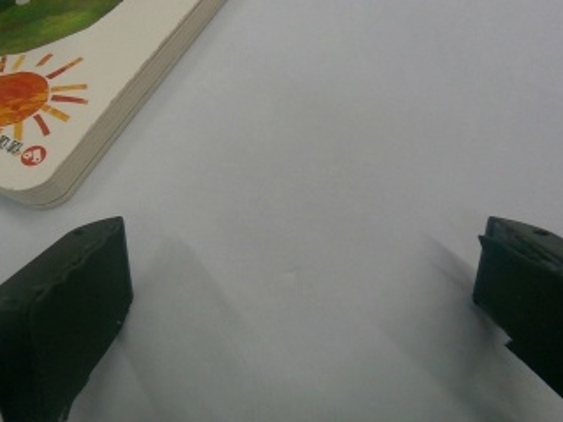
Going straight from point (101, 62) to the red sun at (29, 97) covers 0.024 m.
As far as I can tell, the red sun at (29, 97) is 0.109 m from the camera.
In this image, the depth of point (65, 27) is roughly 0.124 m.
The z-distance from the camera to point (280, 250) is 0.102 m.
Measured from the camera, the closer of point (101, 62) and point (81, 359) is point (81, 359).
Looking through the camera, point (387, 236) is about 0.105 m away.
In camera coordinates, point (426, 354) has a depth of 0.091 m.
